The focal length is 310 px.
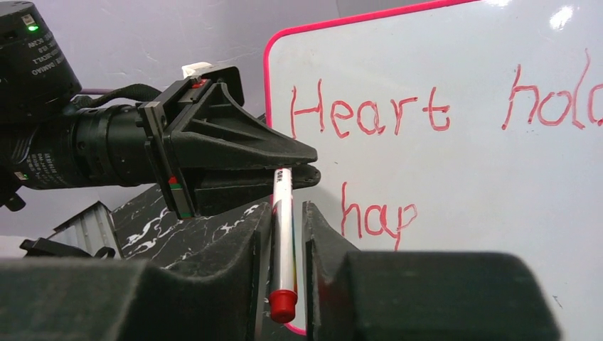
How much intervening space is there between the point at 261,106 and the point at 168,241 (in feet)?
1.352

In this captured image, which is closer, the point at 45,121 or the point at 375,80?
the point at 45,121

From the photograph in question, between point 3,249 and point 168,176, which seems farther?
point 3,249

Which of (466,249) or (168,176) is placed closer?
(168,176)

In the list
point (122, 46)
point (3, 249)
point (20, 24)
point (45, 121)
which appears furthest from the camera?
point (122, 46)

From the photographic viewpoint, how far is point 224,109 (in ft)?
0.723

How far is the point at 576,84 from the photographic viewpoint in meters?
0.207

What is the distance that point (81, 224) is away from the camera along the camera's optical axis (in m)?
0.607

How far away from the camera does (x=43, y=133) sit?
20.1cm

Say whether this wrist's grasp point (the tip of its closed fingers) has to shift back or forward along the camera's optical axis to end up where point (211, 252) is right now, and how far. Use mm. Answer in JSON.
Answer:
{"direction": "back", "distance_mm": 62}

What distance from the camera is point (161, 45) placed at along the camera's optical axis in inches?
23.49

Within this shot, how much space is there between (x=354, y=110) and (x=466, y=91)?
87 millimetres

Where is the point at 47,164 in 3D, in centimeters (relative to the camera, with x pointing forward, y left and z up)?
(20.3, 17.0, 0.6)

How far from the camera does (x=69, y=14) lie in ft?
1.631

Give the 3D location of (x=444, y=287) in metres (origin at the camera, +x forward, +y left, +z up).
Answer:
(0.032, -0.015, -0.012)

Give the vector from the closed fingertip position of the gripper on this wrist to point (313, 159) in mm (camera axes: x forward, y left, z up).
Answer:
(30, -14, 26)

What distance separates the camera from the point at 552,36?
21.0 cm

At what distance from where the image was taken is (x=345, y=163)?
276 millimetres

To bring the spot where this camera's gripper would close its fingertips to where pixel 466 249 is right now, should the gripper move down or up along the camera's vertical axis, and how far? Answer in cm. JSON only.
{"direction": "down", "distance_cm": 4.5}

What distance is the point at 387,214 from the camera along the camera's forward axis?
10.49 inches

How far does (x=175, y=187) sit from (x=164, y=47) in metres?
0.524

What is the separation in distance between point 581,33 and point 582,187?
0.339 ft

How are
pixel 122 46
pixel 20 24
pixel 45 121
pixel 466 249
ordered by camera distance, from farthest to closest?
1. pixel 122 46
2. pixel 466 249
3. pixel 45 121
4. pixel 20 24

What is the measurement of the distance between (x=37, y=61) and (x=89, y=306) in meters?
0.207

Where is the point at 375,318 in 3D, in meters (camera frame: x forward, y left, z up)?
(0.030, -0.007, -0.014)

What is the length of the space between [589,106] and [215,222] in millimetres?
471

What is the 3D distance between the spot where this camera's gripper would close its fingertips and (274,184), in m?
0.023
